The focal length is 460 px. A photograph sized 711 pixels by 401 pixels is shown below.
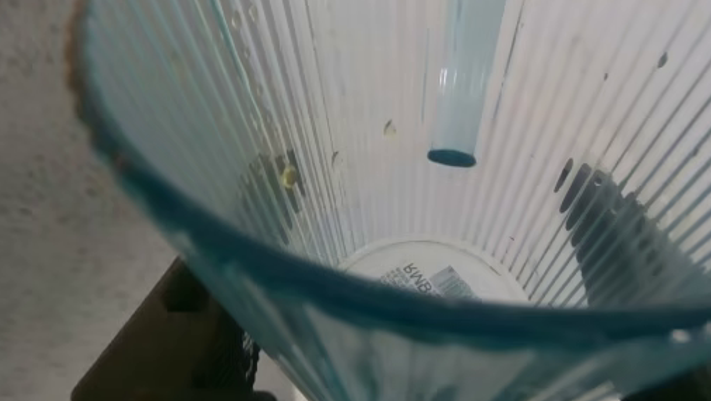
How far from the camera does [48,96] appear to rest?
0.21 metres

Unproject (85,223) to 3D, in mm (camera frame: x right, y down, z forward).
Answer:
(-131, 11, 230)

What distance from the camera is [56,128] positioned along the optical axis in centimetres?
21.3

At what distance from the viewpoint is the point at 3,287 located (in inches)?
7.85

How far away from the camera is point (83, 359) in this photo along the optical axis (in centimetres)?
23.6

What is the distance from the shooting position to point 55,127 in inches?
8.36

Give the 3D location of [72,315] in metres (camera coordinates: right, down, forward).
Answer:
(-0.136, 0.055, 0.229)

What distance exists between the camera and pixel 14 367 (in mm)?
207

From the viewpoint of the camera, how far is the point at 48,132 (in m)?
0.21

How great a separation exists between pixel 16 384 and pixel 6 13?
0.509 feet

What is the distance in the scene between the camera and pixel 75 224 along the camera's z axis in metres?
0.23

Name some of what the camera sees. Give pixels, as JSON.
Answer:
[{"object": "cup", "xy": [475, 107]}]

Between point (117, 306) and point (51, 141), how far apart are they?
93 mm
